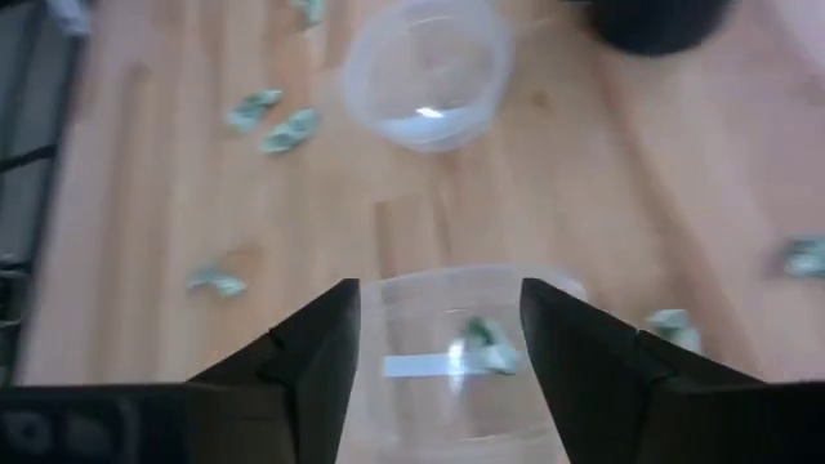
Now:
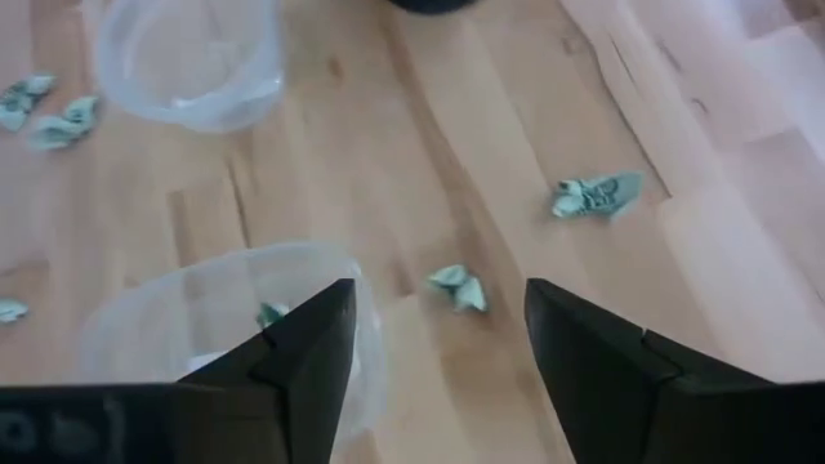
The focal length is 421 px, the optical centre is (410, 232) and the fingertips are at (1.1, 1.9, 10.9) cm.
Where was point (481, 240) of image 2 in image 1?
[696, 289]
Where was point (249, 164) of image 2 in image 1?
[452, 185]
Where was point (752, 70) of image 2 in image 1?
out of view
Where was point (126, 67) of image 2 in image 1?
[364, 87]
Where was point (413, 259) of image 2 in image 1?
[617, 296]
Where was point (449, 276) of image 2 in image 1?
[672, 320]
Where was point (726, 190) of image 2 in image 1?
out of view
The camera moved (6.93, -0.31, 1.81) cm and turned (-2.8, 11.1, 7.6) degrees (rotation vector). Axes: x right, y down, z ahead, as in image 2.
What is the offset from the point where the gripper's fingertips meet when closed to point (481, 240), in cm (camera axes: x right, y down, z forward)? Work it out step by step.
Same point in image 1: (696, 289)
Lens distortion: small
Corrected for the turn = (696, 289) rotated by (2.8, -11.1, -7.6) degrees = (592, 234)
Disparity in x = 592 - 481 = 111 px
Pixels from centre = 592 - 410 = 182 px
Depth = (focal length · move right - pixels from centre · move ahead) / disparity = (421 · 6.93 - 182 · 1.81) / 111 = (2917.53 - 329.42) / 111 = 2588.11 / 111 = 23.3 cm
Right of the camera = (x - centre x) · depth / focal length = (481 - 410) · 23.3 / 421 = 3.9 cm
Down from the camera = (y - centre y) · depth / focal length = (240 - 232) · 23.3 / 421 = 0.4 cm
From the fingertips = (right, down, depth) - fingertips = (3.9, 0.4, 23.3) - (1.1, 1.9, 10.9) = (2.8, -1.5, 12.4) cm
If I closed now, would that point be between the fingertips? no
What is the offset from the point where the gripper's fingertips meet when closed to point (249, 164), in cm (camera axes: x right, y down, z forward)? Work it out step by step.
Same point in image 1: (452, 185)
Lens distortion: small
Corrected for the turn = (452, 185) rotated by (2.8, -11.1, -7.6) degrees = (362, 164)
Disparity in x = 362 - 249 = 113 px
Pixels from centre = 362 - 410 = -48 px
Depth = (focal length · move right - pixels from centre · move ahead) / disparity = (421 · 6.93 - (-48) · 1.81) / 113 = (2917.53 - (-86.88)) / 113 = 3004.41 / 113 = 26.6 cm
Right of the camera = (x - centre x) · depth / focal length = (249 - 410) · 26.6 / 421 = -10.2 cm
Down from the camera = (y - centre y) · depth / focal length = (164 - 232) · 26.6 / 421 = -4.3 cm
From the fingertips = (right, down, depth) - fingertips = (-10.2, -4.3, 26.6) - (1.1, 1.9, 10.9) = (-11.3, -6.2, 15.7) cm
If I closed now, would that point be between the fingertips? no
